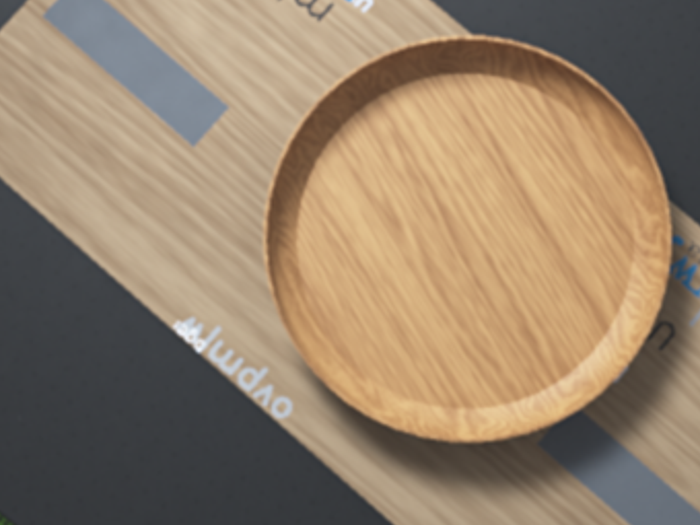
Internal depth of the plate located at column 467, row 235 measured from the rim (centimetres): 2 centimetres
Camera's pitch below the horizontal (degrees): 85°
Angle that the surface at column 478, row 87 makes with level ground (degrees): 0°
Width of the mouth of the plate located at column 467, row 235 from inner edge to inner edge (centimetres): 19 centimetres
